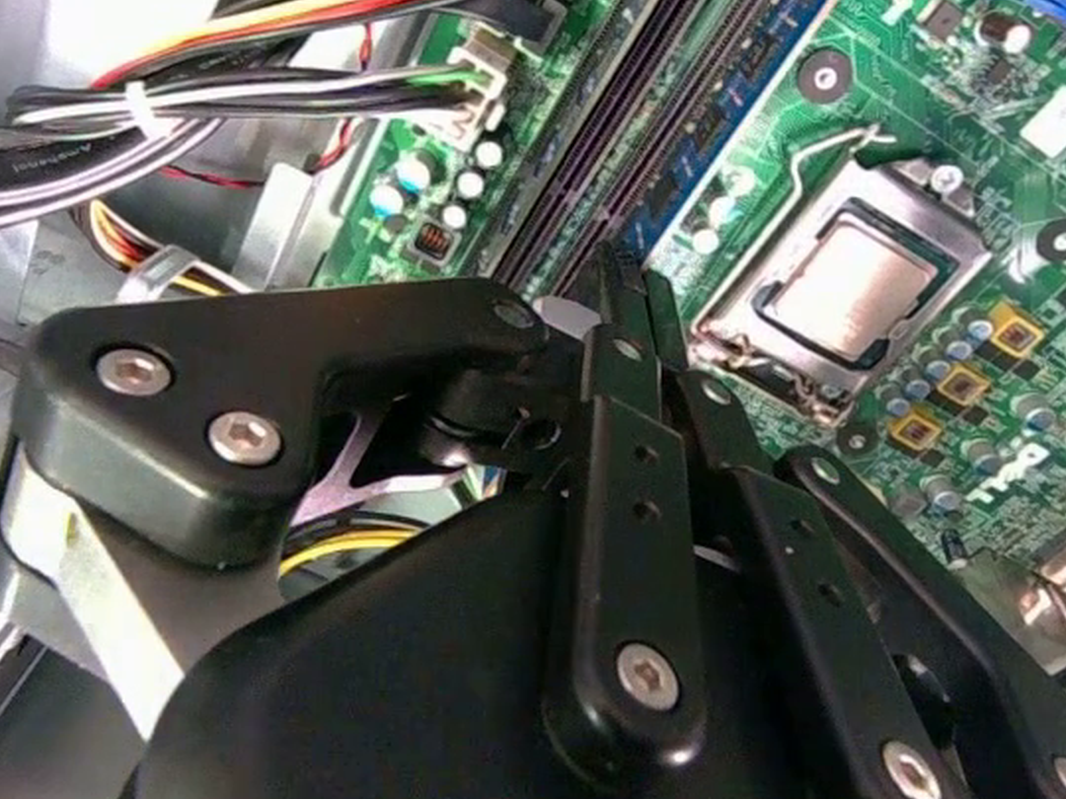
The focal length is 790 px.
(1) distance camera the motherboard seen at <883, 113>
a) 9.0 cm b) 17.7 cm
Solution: b
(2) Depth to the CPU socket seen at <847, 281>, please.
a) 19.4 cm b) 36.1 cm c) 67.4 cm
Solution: a
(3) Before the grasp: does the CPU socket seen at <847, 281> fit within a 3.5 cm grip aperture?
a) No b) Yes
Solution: a
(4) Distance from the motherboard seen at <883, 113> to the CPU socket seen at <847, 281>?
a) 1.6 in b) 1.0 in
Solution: a
